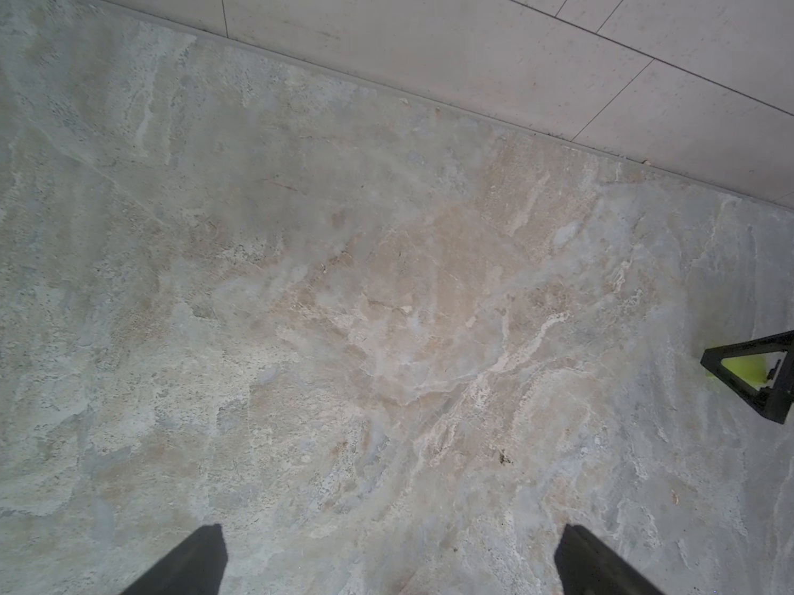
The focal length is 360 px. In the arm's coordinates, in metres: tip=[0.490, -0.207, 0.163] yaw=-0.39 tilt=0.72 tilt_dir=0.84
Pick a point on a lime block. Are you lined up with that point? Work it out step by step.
Lime block: at (744, 368)
Spot straight below the gripper: (321, 470)
Offset right in the image ≈ 0.391 m
Offset up in the image ≈ 0.074 m
Image right, in the arm's axes = (cos(yaw), sin(yaw)) = (cos(-0.39), sin(-0.39)) = (0.925, -0.380)
Image up, in the arm's axes = (-sin(yaw), cos(yaw)) = (0.380, 0.925)
Move = offset right · image right + offset up · image up = 0.391 · (0.925, -0.380) + 0.074 · (0.380, 0.925) = (0.390, -0.080) m
New position = tip + move = (0.490, -0.207) + (0.390, -0.080) = (0.880, -0.287) m
Length of the move = √(0.390² + (-0.080)²) = 0.398 m
Lined up (within 0.02 m)? 0.398 ≥ 0.02, so no
